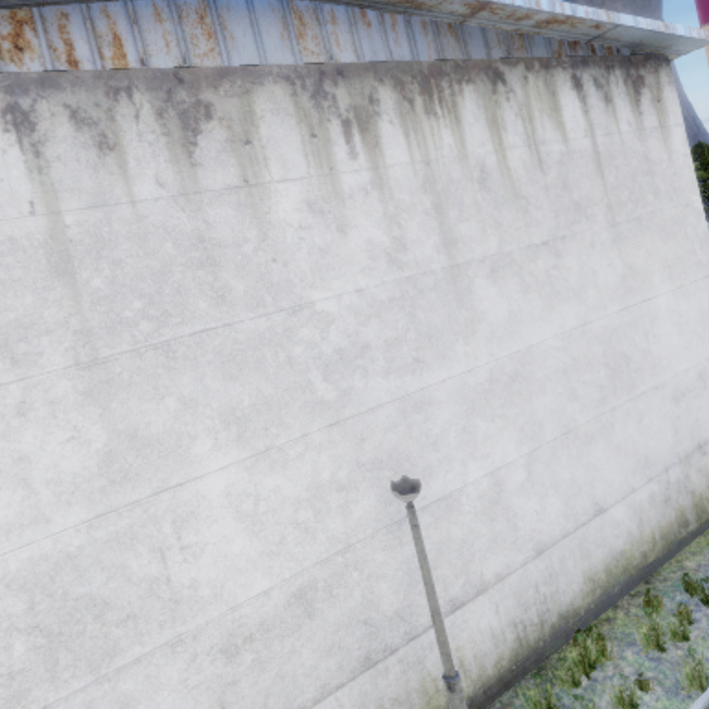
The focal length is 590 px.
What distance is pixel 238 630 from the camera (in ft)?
20.0

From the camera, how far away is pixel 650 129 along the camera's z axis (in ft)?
33.0

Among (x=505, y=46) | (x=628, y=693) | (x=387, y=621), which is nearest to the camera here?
(x=387, y=621)

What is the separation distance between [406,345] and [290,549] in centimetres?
264

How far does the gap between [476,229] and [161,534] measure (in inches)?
208

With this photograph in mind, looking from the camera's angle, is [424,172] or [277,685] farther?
[424,172]

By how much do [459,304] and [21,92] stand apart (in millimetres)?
5427

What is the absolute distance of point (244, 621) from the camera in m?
6.12

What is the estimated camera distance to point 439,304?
7500mm

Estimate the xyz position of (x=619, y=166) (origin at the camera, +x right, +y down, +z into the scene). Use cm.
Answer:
(429, -310, 957)

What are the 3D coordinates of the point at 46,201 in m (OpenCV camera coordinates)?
(-2.79, -1.39, 5.04)

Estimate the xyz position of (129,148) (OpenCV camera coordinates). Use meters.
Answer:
(-2.19, -2.02, 5.42)

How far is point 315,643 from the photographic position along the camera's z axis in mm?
6558

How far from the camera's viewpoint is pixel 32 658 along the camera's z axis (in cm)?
510

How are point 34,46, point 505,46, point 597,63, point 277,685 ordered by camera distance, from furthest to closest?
point 597,63 > point 505,46 > point 277,685 > point 34,46

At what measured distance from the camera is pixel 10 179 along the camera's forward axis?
487 cm

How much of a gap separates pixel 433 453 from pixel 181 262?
3805 mm

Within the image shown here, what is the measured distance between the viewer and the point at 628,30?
29.5ft

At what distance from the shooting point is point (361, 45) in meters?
6.87

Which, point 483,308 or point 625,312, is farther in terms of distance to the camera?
point 625,312

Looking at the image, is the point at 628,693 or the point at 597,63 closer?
the point at 628,693

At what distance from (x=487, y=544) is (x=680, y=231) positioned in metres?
6.56

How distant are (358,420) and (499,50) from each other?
5.66 metres
